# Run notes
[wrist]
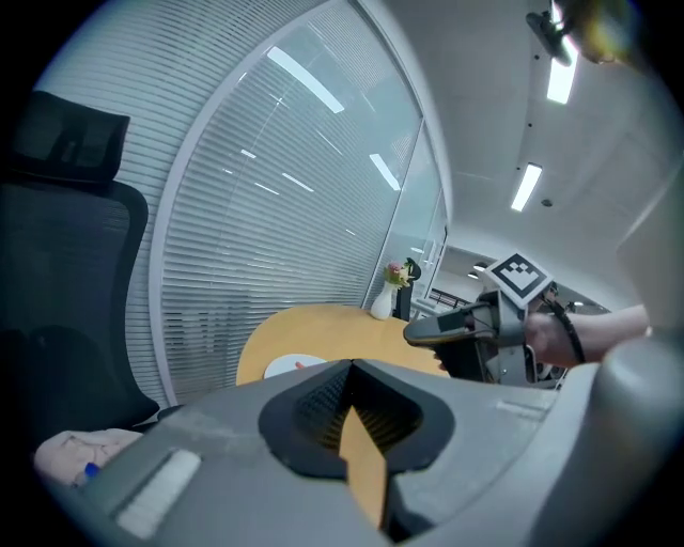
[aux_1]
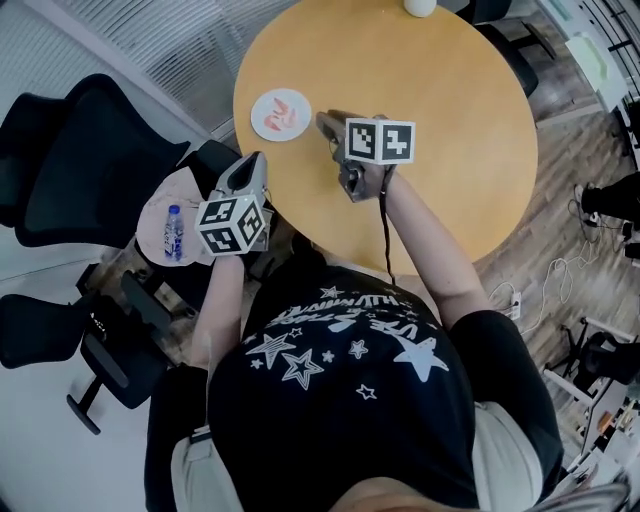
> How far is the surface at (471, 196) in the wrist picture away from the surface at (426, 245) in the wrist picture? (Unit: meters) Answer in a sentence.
The real-world distance between the surface at (471, 196) in the wrist picture and the surface at (426, 245) in the wrist picture is approximately 2.16 metres.
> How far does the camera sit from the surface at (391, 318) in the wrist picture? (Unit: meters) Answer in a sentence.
The estimated depth of the surface at (391, 318) in the wrist picture from the camera is 0.88 metres.
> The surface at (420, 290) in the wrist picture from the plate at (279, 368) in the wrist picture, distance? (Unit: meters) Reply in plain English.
Straight-line distance, the surface at (420, 290) in the wrist picture to the plate at (279, 368) in the wrist picture: 2.58 metres.
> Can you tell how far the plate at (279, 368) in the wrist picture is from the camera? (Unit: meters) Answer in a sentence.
Measured from the camera, the plate at (279, 368) in the wrist picture is 0.27 metres away.
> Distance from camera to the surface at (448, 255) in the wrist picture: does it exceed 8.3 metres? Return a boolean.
false
